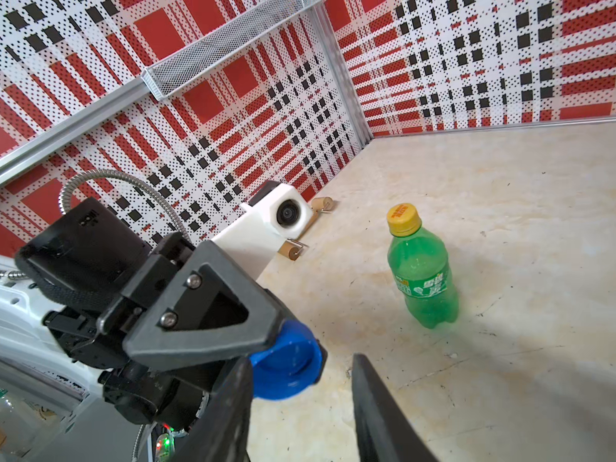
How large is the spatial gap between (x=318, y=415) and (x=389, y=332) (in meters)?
0.132

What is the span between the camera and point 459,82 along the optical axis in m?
0.603

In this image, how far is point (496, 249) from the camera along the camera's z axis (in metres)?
0.368

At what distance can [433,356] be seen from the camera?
0.308m

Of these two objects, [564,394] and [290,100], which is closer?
[564,394]

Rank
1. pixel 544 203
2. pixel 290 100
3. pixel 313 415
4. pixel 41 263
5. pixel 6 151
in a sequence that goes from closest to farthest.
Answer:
1. pixel 41 263
2. pixel 313 415
3. pixel 544 203
4. pixel 6 151
5. pixel 290 100

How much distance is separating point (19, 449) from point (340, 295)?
717 millimetres

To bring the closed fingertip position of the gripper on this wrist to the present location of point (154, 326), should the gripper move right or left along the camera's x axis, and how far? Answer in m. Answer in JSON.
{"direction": "left", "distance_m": 0.073}

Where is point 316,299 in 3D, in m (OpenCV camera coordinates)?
(0.014, 0.113, 0.458)

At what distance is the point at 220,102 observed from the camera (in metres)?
0.623

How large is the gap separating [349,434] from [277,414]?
103 millimetres

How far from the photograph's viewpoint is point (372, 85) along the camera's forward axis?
29.84 inches

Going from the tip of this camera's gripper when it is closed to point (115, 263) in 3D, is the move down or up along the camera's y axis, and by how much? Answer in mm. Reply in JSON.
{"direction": "up", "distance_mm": 29}

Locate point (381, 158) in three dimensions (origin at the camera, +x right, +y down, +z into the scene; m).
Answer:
(0.201, -0.186, 0.714)

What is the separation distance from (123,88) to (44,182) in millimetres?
226

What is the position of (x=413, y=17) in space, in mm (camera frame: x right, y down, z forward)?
(232, -441, 571)

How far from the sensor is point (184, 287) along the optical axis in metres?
0.133

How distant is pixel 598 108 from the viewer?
1.560ft

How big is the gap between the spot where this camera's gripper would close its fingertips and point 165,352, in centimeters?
6.4

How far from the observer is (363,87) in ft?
2.570

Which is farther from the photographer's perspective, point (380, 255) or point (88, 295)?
point (380, 255)

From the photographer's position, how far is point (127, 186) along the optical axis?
1.823 ft

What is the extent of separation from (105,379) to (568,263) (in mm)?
561

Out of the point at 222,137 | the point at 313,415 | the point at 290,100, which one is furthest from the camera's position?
the point at 290,100

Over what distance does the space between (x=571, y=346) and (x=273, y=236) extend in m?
0.305

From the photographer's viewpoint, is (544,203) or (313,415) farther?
(544,203)

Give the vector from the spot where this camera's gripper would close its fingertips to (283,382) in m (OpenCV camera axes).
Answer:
(-0.010, 0.013, 0.019)
